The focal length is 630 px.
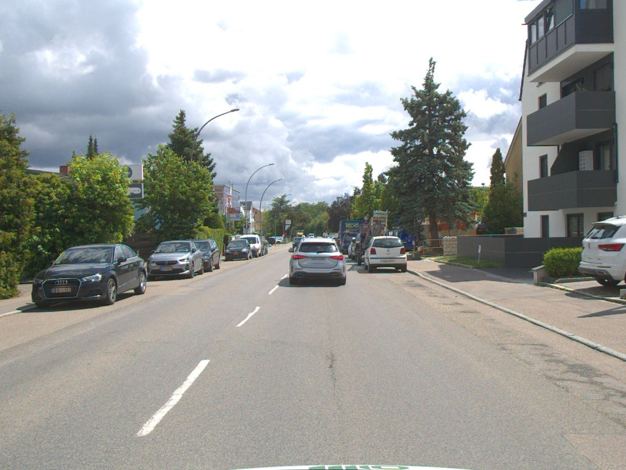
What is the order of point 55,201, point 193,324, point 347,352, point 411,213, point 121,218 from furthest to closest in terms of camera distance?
point 411,213
point 121,218
point 55,201
point 193,324
point 347,352

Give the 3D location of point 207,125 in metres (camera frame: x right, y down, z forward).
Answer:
(-7.31, -7.26, 43.96)

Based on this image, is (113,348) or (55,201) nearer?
(113,348)

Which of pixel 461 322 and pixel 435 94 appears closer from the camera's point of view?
pixel 461 322

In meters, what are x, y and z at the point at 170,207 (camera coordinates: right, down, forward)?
(-9.33, -1.70, 41.55)

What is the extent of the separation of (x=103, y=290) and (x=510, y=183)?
33141 mm

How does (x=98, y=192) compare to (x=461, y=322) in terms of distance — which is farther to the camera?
(x=98, y=192)

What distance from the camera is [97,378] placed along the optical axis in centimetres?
713

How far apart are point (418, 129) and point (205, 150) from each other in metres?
27.8

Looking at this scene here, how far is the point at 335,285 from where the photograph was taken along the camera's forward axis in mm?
20569

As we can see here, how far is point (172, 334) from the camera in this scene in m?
10.4

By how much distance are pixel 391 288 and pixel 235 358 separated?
37.3 feet

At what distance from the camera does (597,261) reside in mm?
14318

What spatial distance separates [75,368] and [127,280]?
864 centimetres

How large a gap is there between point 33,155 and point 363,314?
10.9 metres

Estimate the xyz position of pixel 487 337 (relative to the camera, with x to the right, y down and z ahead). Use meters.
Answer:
(2.72, 1.51, 9.77)

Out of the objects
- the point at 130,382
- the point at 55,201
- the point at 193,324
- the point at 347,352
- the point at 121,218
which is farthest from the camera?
the point at 121,218

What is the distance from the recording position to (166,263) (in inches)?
940

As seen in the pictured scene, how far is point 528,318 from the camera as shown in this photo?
1165cm

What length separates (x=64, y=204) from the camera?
80.8 feet

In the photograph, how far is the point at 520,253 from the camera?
25.5m

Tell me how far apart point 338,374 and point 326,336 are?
102 inches

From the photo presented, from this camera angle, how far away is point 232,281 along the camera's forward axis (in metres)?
22.1
